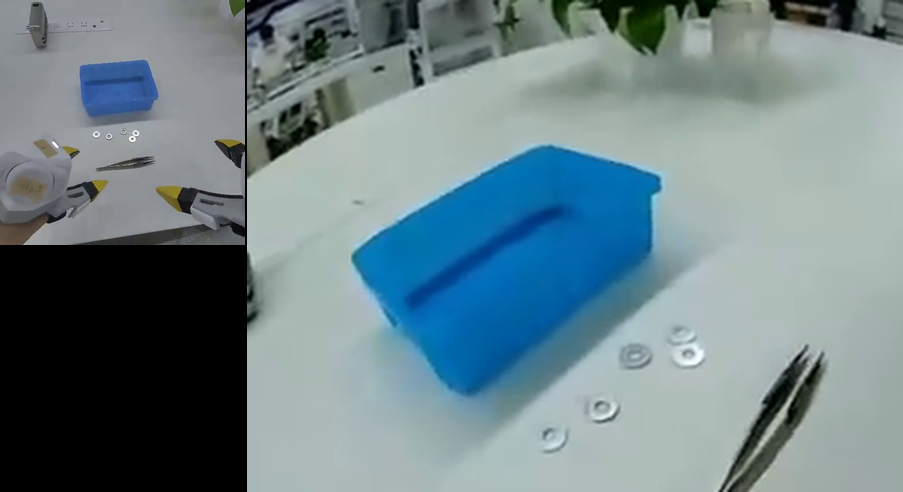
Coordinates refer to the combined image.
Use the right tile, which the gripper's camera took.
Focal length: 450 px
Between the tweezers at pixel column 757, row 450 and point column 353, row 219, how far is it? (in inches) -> I'd say 16.8 in.
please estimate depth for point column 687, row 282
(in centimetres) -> 26.2 cm, roughly.
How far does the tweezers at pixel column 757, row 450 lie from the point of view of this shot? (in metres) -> Approximately 0.164 m.
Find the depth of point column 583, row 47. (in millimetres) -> It's 1032 mm away.
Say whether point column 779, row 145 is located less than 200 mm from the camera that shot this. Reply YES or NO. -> NO
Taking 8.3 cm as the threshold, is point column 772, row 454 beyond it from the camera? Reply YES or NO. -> YES
